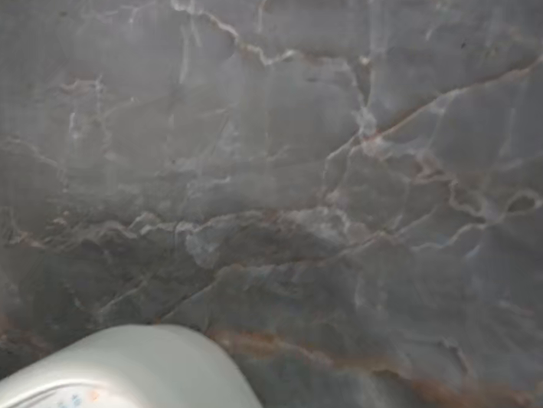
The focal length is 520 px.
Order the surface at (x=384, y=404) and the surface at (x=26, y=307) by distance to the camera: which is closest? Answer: The surface at (x=384, y=404) sits closer.
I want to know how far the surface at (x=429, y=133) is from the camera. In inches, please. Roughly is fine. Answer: 5 inches, roughly.
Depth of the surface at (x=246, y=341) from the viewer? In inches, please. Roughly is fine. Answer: That's 5 inches.
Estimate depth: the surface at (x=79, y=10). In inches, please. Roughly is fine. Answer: 6 inches, roughly.
